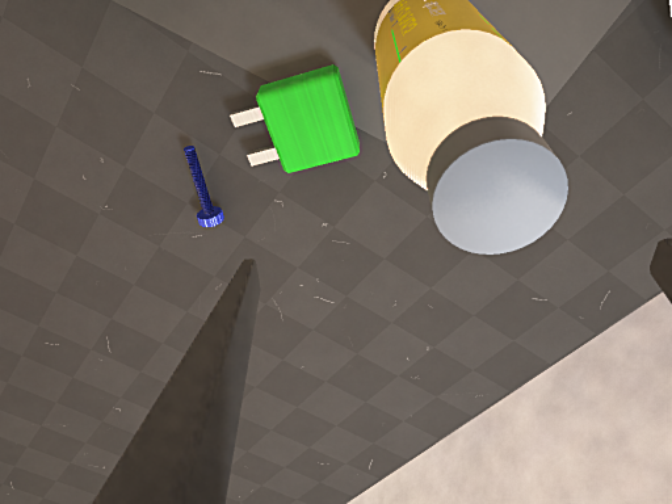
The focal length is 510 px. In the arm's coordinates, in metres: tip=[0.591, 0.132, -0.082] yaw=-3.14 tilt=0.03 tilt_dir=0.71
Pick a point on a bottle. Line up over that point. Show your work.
Bottle: at (461, 108)
Spot straight below the gripper: (445, 237)
Error right in the image ≈ 0.005 m
Error up in the image ≈ 0.023 m
Image right, in the arm's axes = (cos(yaw), sin(yaw)) = (cos(-3.14), sin(-3.14)) = (-1.000, -0.002)
Image up, in the arm's axes = (-sin(yaw), cos(yaw)) = (0.002, -1.000)
Move = error right × image right + error up × image up = 0.005 × (-1.000, -0.002) + 0.023 × (0.002, -1.000) = (-0.005, -0.023) m
New position = tip + move = (0.591, 0.132) + (-0.005, -0.023) = (0.586, 0.109) m
Length of the move = √((-0.005)² + (-0.023)²) = 0.024 m
Lined up to begin with (within 0.02 m)? 0.024 ≥ 0.02, so no
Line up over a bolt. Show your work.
Bolt: at (208, 209)
Spot straight below the gripper: (445, 237)
Error right in the image ≈ -0.106 m
Error up in the image ≈ -0.072 m, ignoring height (the point only appears above the landing spot because of the viewpoint)
Image right, in the arm's axes = (cos(yaw), sin(yaw)) = (cos(-3.14), sin(-3.14)) = (-1.000, -0.002)
Image up, in the arm's axes = (-sin(yaw), cos(yaw)) = (0.002, -1.000)
Move = error right × image right + error up × image up = -0.106 × (-1.000, -0.002) + (-0.072) × (0.002, -1.000) = (0.106, 0.072) m
New position = tip + move = (0.591, 0.132) + (0.106, 0.072) = (0.697, 0.204) m
Length of the move = √(0.106² + 0.072²) = 0.128 m
Lined up to begin with (within 0.02 m)? 0.128 ≥ 0.02, so no
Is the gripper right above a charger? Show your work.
Charger: at (303, 121)
Spot straight below the gripper: (445, 237)
Error right in the image ≈ -0.047 m
Error up in the image ≈ -0.021 m, ignoring height (the point only appears above the landing spot because of the viewpoint)
Image right, in the arm's axes = (cos(yaw), sin(yaw)) = (cos(-3.14), sin(-3.14)) = (-1.000, -0.002)
Image up, in the arm's axes = (-sin(yaw), cos(yaw)) = (0.002, -1.000)
Move = error right × image right + error up × image up = -0.047 × (-1.000, -0.002) + (-0.021) × (0.002, -1.000) = (0.047, 0.021) m
New position = tip + move = (0.591, 0.132) + (0.047, 0.021) = (0.638, 0.153) m
Length of the move = √(0.047² + 0.021²) = 0.051 m
Lined up (within 0.02 m)? 0.051 ≥ 0.02, so no
